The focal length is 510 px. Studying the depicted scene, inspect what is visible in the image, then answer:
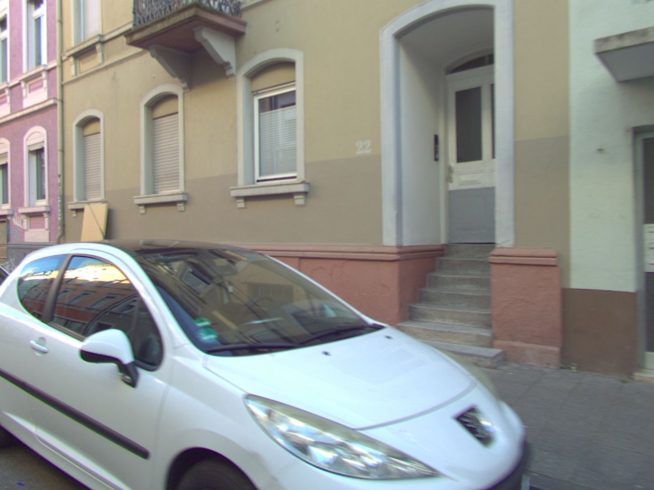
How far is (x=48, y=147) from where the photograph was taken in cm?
1129

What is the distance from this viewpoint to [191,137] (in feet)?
27.1

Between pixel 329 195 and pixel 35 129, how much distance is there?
8.78 metres

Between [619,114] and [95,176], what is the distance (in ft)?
30.5

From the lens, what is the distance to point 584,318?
5.02 metres

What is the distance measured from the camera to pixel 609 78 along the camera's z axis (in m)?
4.82

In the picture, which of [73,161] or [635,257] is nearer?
[635,257]

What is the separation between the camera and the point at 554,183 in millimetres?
5130

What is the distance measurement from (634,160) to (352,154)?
292cm

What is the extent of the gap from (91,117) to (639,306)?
385 inches

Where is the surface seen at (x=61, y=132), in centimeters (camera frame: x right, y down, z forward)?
(-589, -244, 1081)

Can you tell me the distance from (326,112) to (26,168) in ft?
30.0

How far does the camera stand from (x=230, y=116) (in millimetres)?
7705

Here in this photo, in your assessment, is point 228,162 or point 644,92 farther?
point 228,162

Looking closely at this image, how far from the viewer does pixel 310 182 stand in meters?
6.82

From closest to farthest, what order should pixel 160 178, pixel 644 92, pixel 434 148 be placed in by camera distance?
pixel 644 92
pixel 434 148
pixel 160 178

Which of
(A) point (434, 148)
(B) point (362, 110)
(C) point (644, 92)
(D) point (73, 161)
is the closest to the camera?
(C) point (644, 92)

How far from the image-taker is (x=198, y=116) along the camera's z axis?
813cm

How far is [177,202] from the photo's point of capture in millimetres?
8406

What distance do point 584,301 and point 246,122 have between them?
4932 mm

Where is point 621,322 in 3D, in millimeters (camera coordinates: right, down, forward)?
(2581, 662, 4871)

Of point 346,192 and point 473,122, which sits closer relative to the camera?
point 346,192

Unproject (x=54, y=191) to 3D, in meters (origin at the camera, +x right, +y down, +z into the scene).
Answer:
(-6.20, -1.18, 11.14)
